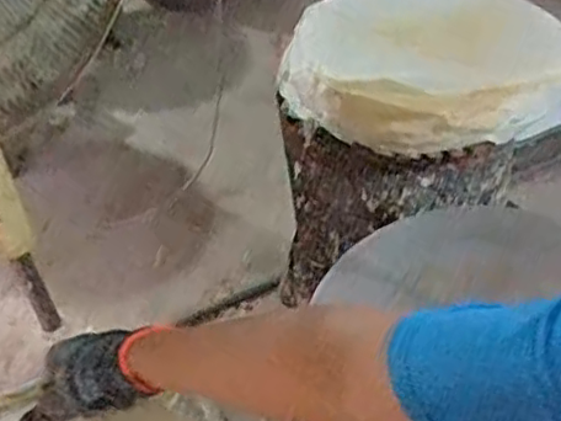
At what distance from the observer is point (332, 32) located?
3.797 feet

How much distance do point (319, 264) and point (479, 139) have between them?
38.5cm

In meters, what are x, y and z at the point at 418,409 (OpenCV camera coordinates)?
(0.073, 0.105, 0.393)

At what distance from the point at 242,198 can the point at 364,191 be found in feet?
3.08

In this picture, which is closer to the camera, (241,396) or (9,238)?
(241,396)

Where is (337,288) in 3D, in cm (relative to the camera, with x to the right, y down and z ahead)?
(6.3, 8.6, 83.5)

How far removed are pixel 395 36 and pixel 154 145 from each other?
124.4 cm

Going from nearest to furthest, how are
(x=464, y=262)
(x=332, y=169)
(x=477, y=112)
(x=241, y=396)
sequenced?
1. (x=241, y=396)
2. (x=464, y=262)
3. (x=477, y=112)
4. (x=332, y=169)

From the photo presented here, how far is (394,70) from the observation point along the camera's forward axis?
3.812 ft

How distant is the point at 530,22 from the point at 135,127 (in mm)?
1379

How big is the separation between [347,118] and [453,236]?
260mm

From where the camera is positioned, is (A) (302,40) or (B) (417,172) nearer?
(B) (417,172)

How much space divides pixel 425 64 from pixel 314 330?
733mm

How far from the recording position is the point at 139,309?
6.301 ft

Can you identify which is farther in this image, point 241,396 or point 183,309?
point 183,309

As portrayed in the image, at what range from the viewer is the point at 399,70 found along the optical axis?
1.16 meters

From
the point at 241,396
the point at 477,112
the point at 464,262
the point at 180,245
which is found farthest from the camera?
the point at 180,245

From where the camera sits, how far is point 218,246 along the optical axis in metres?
1.87

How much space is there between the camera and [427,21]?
1.08 m

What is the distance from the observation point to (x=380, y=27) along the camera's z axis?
1.12 meters

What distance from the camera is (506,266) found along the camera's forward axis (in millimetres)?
816

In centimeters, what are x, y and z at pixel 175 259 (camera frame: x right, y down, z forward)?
(-25.1, 11.9, 187.4)

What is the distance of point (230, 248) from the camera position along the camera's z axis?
188.2cm
